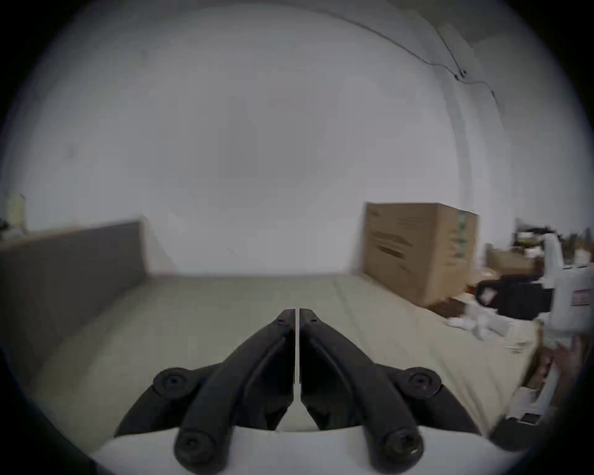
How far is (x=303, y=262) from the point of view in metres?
1.147

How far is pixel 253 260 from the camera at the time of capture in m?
1.074

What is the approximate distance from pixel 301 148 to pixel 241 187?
17.81 inches

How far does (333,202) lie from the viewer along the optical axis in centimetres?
113.8

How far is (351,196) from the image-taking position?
1.163 metres

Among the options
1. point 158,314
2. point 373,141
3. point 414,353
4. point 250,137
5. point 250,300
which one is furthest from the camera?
point 373,141

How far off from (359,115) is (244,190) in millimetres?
1031

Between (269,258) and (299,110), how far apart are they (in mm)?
1012

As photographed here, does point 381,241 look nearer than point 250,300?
No

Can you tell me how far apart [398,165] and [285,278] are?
1.242m

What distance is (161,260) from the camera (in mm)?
931

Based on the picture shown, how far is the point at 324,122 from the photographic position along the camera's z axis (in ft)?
3.396

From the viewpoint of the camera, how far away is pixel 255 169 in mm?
996

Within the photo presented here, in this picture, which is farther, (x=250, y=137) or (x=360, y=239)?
(x=360, y=239)

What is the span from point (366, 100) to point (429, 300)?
1.471 meters

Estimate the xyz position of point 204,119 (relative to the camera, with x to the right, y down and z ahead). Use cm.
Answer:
(-59.5, -76.1, 85.7)

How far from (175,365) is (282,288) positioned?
676mm

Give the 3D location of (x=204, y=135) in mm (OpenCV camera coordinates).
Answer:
(-577, -641, 882)

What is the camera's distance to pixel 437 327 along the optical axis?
49.9cm

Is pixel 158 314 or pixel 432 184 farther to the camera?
pixel 432 184

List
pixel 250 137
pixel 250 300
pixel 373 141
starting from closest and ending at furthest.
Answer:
pixel 250 300 < pixel 250 137 < pixel 373 141

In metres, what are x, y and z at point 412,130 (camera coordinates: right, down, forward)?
(1.058, -0.988, 1.193)

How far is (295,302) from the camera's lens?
2.565 ft
